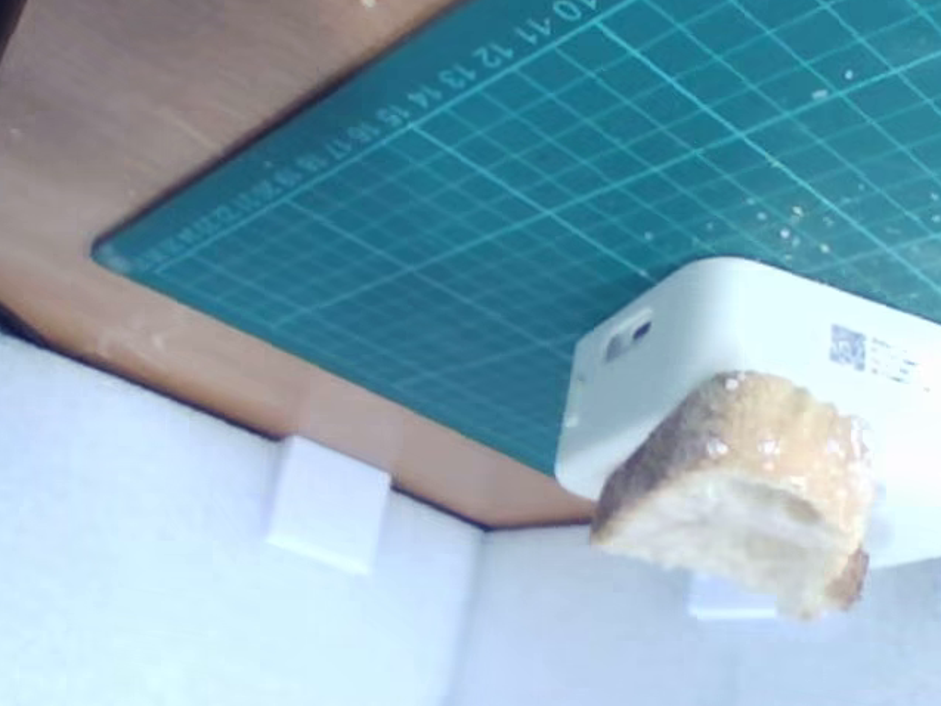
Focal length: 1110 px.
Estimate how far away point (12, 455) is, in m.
0.56
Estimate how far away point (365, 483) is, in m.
0.67
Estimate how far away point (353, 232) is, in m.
0.40
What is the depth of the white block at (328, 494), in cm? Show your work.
Actual size ≈ 6.2 cm
Opposite edges: (314, 558), (338, 454)
Size in the image = sqrt((338 - 314)^2 + (558 - 454)^2) = 107 px
Distance from the camera = focal length * actual size / size in the image = 1110 * 6.2 / 107 = 64.3 cm
